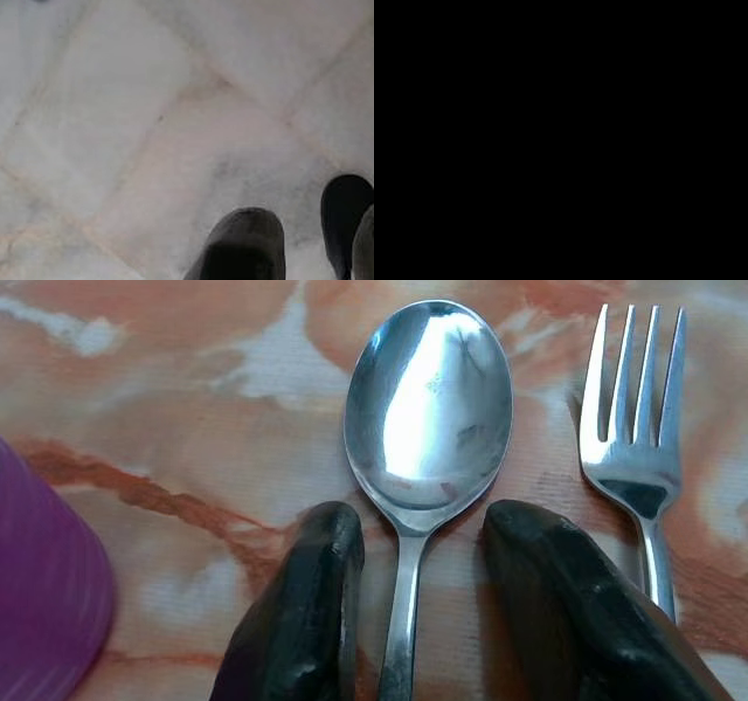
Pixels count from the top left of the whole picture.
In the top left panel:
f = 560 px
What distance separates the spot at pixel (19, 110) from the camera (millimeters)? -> 707
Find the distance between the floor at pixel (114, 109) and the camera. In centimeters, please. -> 68.1
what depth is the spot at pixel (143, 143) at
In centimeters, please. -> 67.3
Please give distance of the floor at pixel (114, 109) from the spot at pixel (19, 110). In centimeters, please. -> 11.8
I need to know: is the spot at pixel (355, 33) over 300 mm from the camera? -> Yes
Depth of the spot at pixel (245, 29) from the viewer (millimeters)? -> 651
